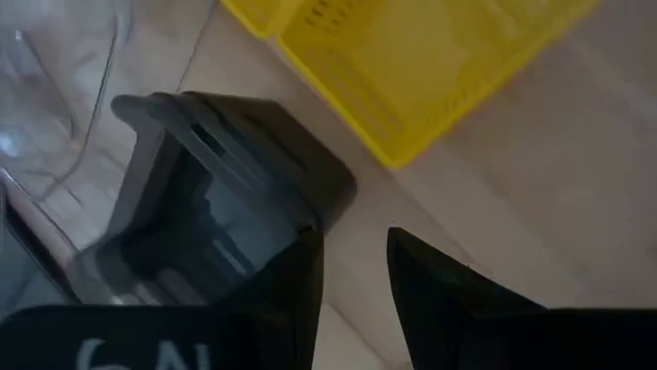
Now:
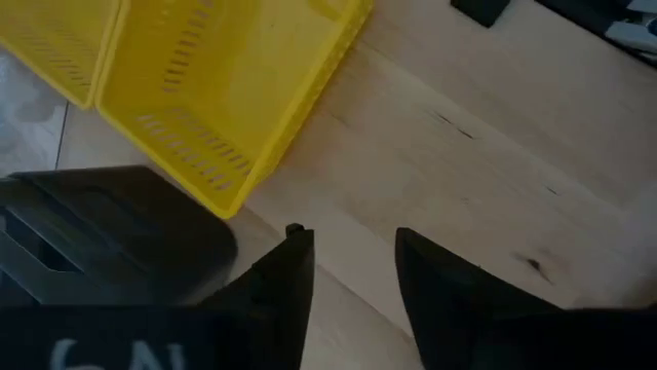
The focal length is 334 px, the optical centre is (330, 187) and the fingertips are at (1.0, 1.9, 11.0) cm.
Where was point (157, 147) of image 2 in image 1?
[329, 86]
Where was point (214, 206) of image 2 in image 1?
[382, 153]
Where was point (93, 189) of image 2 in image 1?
[250, 118]
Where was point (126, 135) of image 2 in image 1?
[300, 68]
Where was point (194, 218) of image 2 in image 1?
[329, 160]
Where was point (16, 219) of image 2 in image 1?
[209, 135]
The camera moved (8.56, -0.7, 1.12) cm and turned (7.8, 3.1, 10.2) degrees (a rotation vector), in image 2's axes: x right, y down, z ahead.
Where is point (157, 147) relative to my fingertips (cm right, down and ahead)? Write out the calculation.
Match in image 1: (329, 86)
Lens distortion: small
With the camera's turn undone = (329, 86) rotated by (-7.8, -3.1, -10.2) degrees = (298, 137)
Parallax in x = 298 - 157 = 141 px
Pixels from centre = 298 - 330 = -32 px
Depth = (focal length · move right - pixels from centre · move ahead) / parallax = (334 · 8.56 - (-32) · 1.12) / 141 = (2859.04 - (-35.84)) / 141 = 2894.88 / 141 = 20.5 cm
Right of the camera = (x - centre x) · depth / focal length = (157 - 330) · 20.5 / 334 = -10.6 cm
Down from the camera = (y - centre y) · depth / focal length = (147 - 187) · 20.5 / 334 = -2.5 cm
From the fingertips = (right, down, depth) - fingertips = (-10.6, -2.5, 20.5) - (1.0, 1.9, 11.0) = (-11.6, -4.4, 9.5) cm
Between the fingers? no
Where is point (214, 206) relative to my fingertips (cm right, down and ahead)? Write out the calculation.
Match in image 1: (382, 153)
Lens distortion: small
With the camera's turn undone = (382, 153) rotated by (-7.8, -3.1, -10.2) degrees = (361, 191)
Parallax in x = 361 - 214 = 147 px
Pixels from centre = 361 - 330 = 31 px
Depth = (focal length · move right - pixels from centre · move ahead) / parallax = (334 · 8.56 - 31 · 1.12) / 147 = (2859.04 - 34.72) / 147 = 2824.32 / 147 = 19.2 cm
Right of the camera = (x - centre x) · depth / focal length = (214 - 330) · 19.2 / 334 = -6.7 cm
Down from the camera = (y - centre y) · depth / focal length = (206 - 187) · 19.2 / 334 = 1.1 cm
From the fingertips = (right, down, depth) - fingertips = (-6.7, 1.1, 19.2) - (1.0, 1.9, 11.0) = (-7.7, -0.8, 8.2) cm
Between the fingers? no
